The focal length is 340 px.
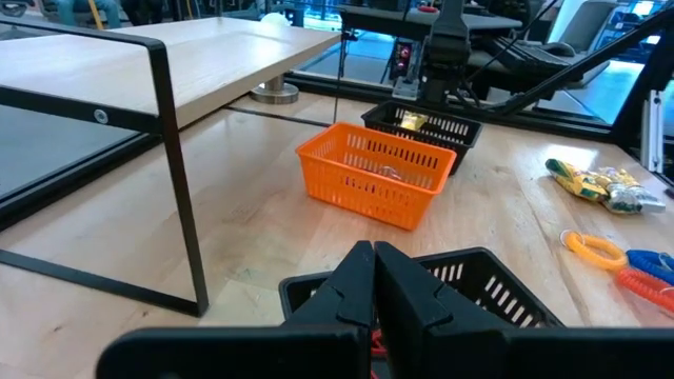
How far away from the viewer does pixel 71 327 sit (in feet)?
0.767

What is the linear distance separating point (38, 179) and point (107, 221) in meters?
0.095

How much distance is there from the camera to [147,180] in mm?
392

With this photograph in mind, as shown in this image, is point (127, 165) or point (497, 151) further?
point (497, 151)

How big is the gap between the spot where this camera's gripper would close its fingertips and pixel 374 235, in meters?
0.240

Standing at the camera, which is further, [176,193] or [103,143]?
[103,143]

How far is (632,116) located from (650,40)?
0.130 metres

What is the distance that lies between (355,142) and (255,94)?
325 millimetres

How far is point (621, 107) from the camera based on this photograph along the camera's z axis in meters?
0.623

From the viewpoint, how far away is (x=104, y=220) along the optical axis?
1.075ft

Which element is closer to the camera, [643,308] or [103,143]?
[643,308]

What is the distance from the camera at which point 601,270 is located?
33.3 cm

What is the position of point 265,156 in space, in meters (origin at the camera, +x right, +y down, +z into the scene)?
(-0.102, -0.052, 0.471)

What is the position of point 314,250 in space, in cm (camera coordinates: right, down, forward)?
(-2.4, 5.3, 32.1)

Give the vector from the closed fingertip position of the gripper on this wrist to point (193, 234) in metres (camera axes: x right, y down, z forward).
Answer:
(-0.102, 0.006, 0.104)

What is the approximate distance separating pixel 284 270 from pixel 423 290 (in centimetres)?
23.7

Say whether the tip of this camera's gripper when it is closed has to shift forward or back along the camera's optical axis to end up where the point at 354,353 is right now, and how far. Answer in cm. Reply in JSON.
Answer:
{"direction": "back", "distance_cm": 7.4}

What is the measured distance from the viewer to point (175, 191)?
19.3cm

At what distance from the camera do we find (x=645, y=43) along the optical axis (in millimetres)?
609

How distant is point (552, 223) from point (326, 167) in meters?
0.272

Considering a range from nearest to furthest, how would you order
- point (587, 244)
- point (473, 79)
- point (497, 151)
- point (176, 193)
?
point (176, 193), point (587, 244), point (497, 151), point (473, 79)

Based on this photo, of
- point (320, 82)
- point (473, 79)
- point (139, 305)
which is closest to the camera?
point (139, 305)

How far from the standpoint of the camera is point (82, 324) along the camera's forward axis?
9.29 inches

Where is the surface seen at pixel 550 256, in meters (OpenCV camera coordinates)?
(0.214, 0.064, 0.345)

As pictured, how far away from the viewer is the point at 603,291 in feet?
1.016

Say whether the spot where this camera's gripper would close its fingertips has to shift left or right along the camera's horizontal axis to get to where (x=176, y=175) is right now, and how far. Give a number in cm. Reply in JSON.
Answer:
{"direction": "left", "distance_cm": 10.0}

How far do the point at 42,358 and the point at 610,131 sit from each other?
85.7cm
